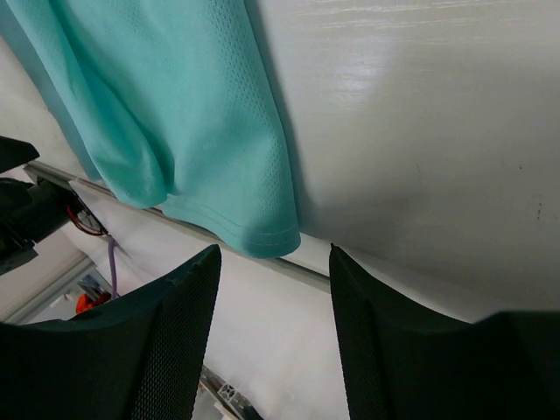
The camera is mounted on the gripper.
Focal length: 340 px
Prompt: Give the depth of the point at 202,101 relative to the camera.
Response: 13.4 cm.

Prompt: What's the depth of the point at 30,37 in this frame?
Response: 14.6 cm.

Prompt: Which is closer to where the photo was taken from, the point at 124,271 or the point at 164,340?
Response: The point at 164,340.

